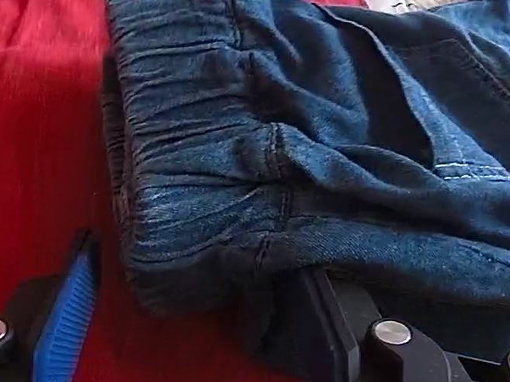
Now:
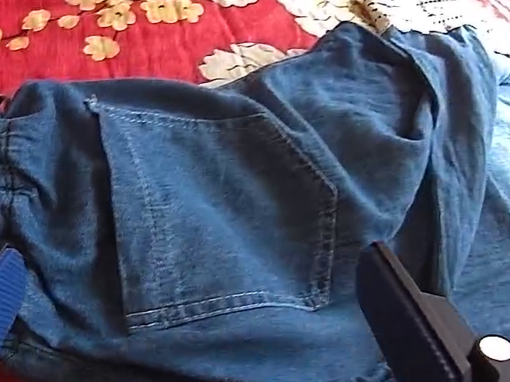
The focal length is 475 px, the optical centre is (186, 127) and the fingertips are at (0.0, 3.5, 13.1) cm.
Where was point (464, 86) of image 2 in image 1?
out of view
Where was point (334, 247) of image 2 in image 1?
out of view
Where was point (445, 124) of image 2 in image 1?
out of view
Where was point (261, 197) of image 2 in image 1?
[456, 128]
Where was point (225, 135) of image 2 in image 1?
[413, 62]
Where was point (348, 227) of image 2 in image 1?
out of view
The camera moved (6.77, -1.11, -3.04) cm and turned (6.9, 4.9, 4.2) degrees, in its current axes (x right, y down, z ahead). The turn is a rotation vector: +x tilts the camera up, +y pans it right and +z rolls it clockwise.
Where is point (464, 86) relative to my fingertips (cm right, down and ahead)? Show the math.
In image 1: out of view, so can't triangulate
Estimated depth ≈ 29.0 cm
Right of the camera ≈ 19.3 cm
Down from the camera ≈ -2.9 cm
Offset = (right, down, depth) - fingertips = (19.3, -2.9, 29.0) - (0.0, 3.5, 13.1) = (19.3, -6.4, 15.9) cm
If I closed now, would that point be between the fingertips? no
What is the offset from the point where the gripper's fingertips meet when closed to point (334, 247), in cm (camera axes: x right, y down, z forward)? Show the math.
In image 1: out of view, so can't triangulate
Estimated depth ≈ 21.1 cm
Right of the camera ≈ 6.9 cm
Down from the camera ≈ 5.6 cm
Offset = (right, down, depth) - fingertips = (6.9, 5.6, 21.1) - (0.0, 3.5, 13.1) = (6.9, 2.1, 8.0) cm
If I closed now, would that point be between the fingertips? no
